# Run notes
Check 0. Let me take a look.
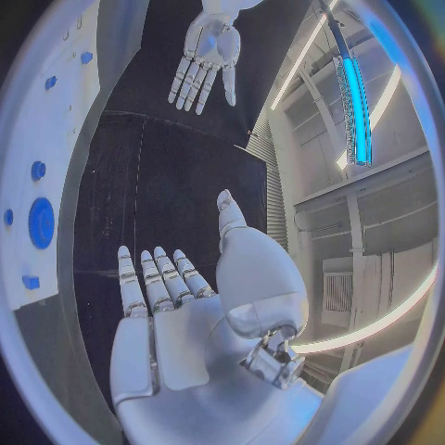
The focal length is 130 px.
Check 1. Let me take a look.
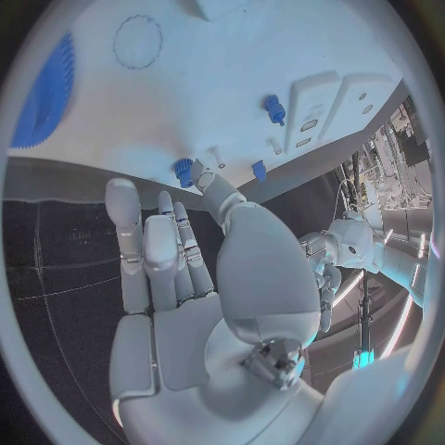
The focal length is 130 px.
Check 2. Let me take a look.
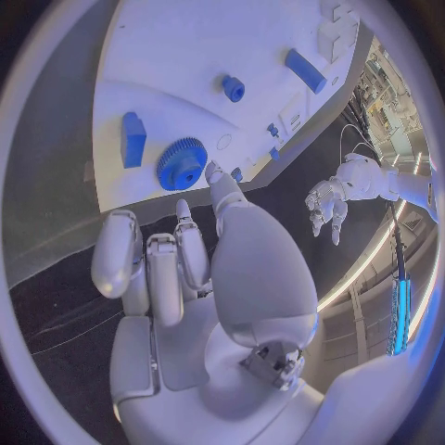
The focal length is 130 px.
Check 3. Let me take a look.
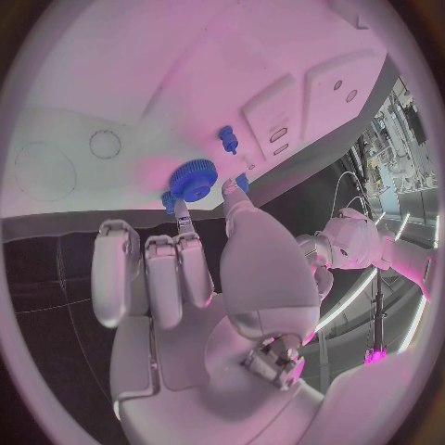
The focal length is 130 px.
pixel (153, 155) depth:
10 centimetres
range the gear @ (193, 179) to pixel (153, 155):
5 centimetres
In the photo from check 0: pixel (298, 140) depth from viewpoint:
206 centimetres
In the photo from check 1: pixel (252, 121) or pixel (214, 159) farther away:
pixel (214, 159)
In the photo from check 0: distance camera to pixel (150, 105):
61 centimetres
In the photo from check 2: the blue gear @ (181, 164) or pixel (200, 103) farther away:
the blue gear @ (181, 164)
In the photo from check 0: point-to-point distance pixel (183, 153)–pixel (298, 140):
249 centimetres
